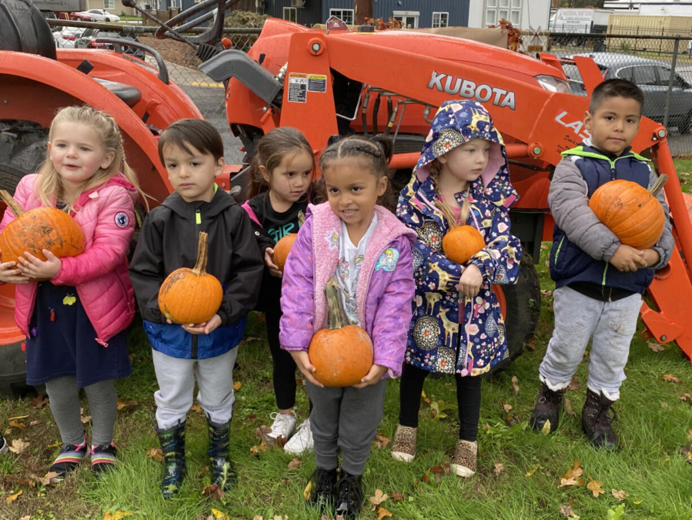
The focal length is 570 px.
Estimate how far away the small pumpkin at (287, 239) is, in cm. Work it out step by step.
Edge pixels: (301, 210), (277, 268)
Physical size: about 28.4 cm
Size in pixels = sqrt((301 - 277)^2 + (268 - 210)^2) = 63 px
Depth = focal length * physical size / size in pixels = 570 * 28.4 / 63 = 257.0 cm
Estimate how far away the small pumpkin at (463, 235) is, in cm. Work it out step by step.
Edge pixels: (463, 200), (470, 258)
Physical size: about 25.1 cm
Size in pixels = sqrt((470 - 463)^2 + (258 - 200)^2) = 58 px
Depth = focal length * physical size / size in pixels = 570 * 25.1 / 58 = 246.7 cm
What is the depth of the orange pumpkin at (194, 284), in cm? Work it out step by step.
Edge pixels: (200, 232), (200, 324)
Physical size: about 36.0 cm
Size in pixels = 324 - 232 = 92 px
Depth = focal length * physical size / size in pixels = 570 * 36.0 / 92 = 223.0 cm
